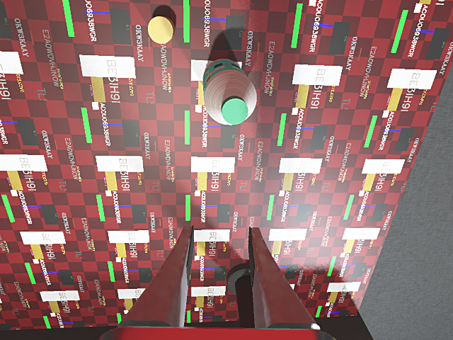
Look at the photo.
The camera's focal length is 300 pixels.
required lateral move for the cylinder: left
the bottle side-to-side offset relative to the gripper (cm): 0.5 to the right
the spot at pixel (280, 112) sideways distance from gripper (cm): 9.8 to the right
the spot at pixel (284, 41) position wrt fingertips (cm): 9.4 to the right, 5.9 up, 38.2 forward
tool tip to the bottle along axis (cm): 22.1
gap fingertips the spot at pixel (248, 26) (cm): 38.8
